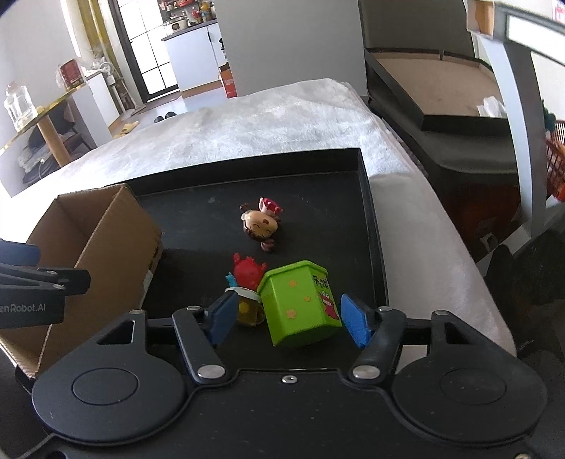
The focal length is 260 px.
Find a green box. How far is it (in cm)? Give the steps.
Pixel: (298, 304)
Edge pixels: (264, 314), (332, 294)
Apparent size = sqrt((332 - 264)^2 + (314 - 294)^2) = 71 px
Actual size: about 4.8 cm
Depth = focal length * actual size / apparent size = 260 * 4.8 / 71 = 17.6 cm
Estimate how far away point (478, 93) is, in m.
0.43
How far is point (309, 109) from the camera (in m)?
0.44
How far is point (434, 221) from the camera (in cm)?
23.0
